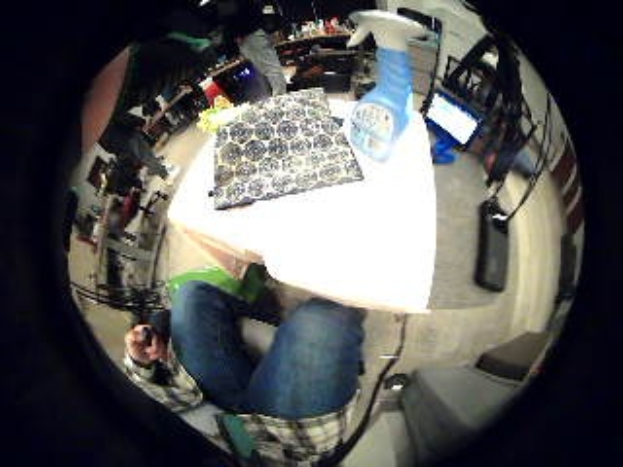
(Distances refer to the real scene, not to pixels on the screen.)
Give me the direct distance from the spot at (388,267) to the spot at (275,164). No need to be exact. The Euclidean distance from the spot at (388,267) to the spot at (275,164) measures 25 cm.
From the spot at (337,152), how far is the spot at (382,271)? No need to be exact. distance from the spot at (337,152) to the spot at (382,271) is roughly 21 cm
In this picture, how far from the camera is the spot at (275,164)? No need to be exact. From the lens, the spot at (275,164) is about 25 cm away.
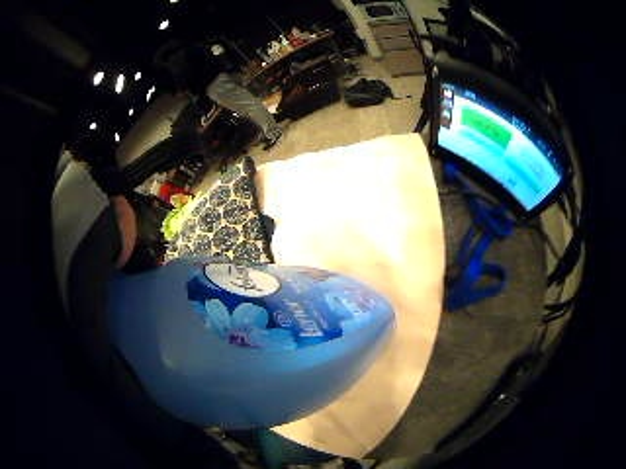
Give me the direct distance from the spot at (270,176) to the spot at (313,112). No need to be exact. The Euclidean distance from the spot at (270,176) to the spot at (313,112) measures 139 cm.
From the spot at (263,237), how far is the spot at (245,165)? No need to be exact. distance from the spot at (263,237) to the spot at (245,165) is roughly 13 cm
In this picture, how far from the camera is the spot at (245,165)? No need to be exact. From the lens, the spot at (245,165) is about 22 cm away.
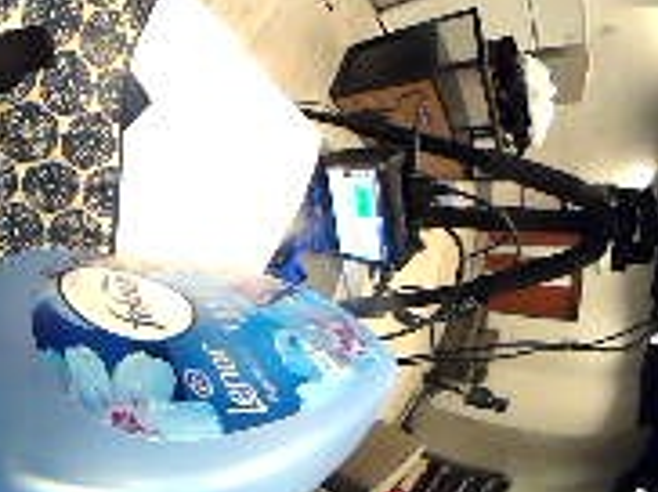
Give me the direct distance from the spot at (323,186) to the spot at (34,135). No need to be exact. The Euclidean distance from the spot at (323,186) to the spot at (34,135) measures 28 cm.
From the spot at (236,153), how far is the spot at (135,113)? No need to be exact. distance from the spot at (236,153) to the spot at (135,113) is roughly 10 cm
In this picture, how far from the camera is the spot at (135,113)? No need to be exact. From the lens, the spot at (135,113) is about 15 cm away.
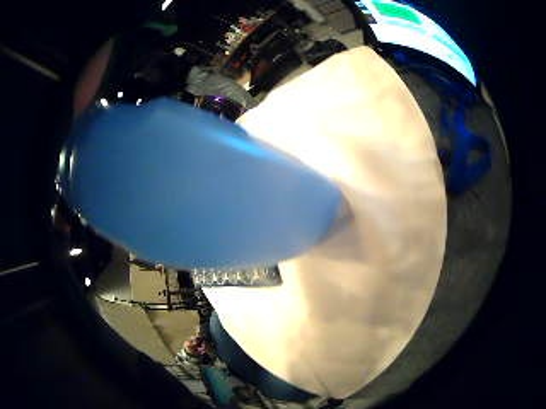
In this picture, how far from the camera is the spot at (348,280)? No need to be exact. From the lens, the spot at (348,280) is about 6 cm away.
